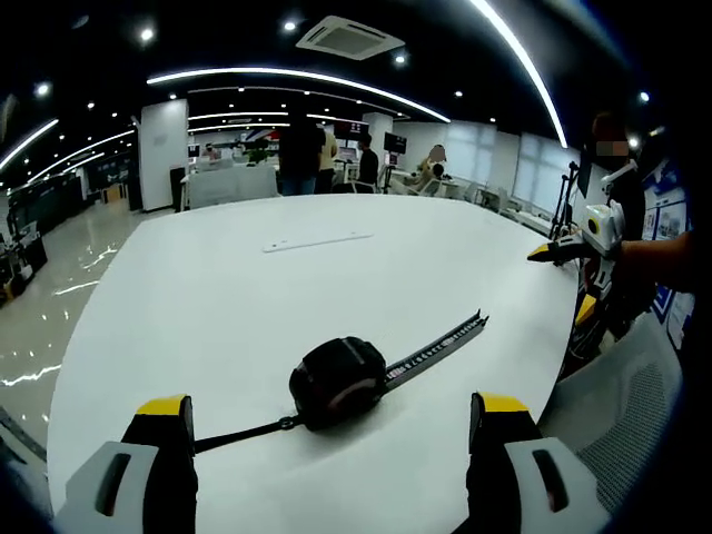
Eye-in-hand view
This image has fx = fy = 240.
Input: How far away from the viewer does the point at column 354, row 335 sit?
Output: 312mm
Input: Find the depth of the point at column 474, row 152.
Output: 4793mm
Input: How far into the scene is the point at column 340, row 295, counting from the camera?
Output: 387mm
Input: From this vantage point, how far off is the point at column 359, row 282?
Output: 427mm
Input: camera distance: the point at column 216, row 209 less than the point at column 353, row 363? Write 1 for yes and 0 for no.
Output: 0
